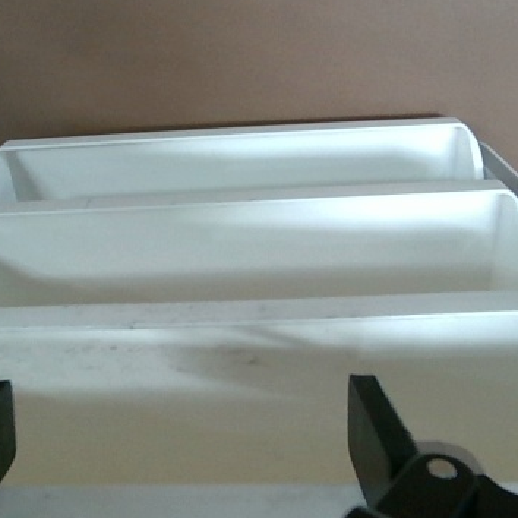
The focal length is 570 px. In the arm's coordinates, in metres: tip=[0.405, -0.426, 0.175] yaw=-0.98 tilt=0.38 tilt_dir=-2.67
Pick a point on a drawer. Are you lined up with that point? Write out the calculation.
Drawer: at (215, 379)
Going straight down, the gripper lands at: (184, 389)
Gap right in the picture ≈ 0.008 m
Gap up in the picture ≈ -0.017 m
Picture right, in the arm's axes = (cos(yaw), sin(yaw)) = (cos(-0.98), sin(-0.98)) = (0.557, -0.830)
Picture up, in the arm's axes = (-sin(yaw), cos(yaw)) = (0.830, 0.557)
Move = gap right · picture right + gap up · picture up = 0.008 · (0.557, -0.830) + (-0.017) · (0.830, 0.557) = (-0.010, -0.016) m
New position = tip + move = (0.405, -0.426) + (-0.010, -0.016) = (0.395, -0.442) m
Distance to move = √((-0.010)² + (-0.016)²) = 0.019 m
Lined up (within 0.02 m)? 0.019 < 0.02, so yes
